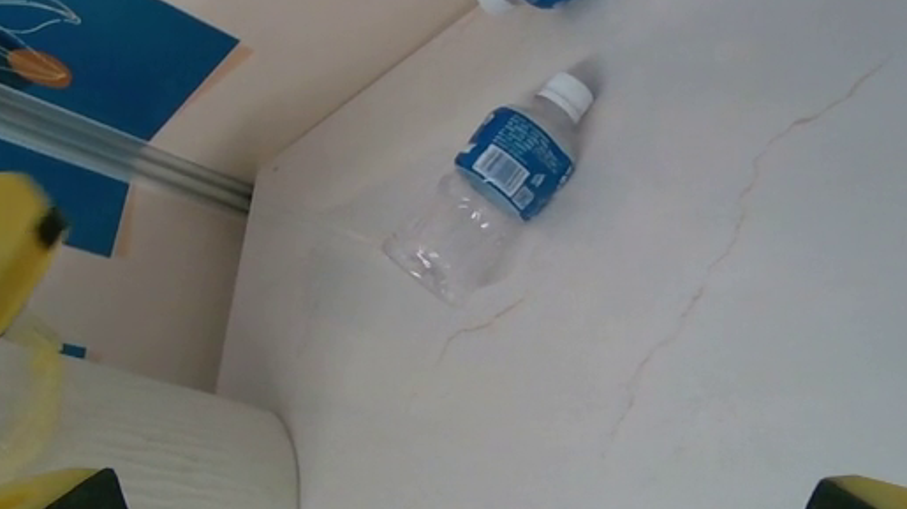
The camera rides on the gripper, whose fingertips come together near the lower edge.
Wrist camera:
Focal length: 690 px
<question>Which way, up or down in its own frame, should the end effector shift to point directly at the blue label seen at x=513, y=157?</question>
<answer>down</answer>
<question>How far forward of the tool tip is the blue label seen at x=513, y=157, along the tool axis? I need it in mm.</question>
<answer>321 millimetres</answer>
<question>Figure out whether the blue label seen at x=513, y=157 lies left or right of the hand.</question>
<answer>right</answer>
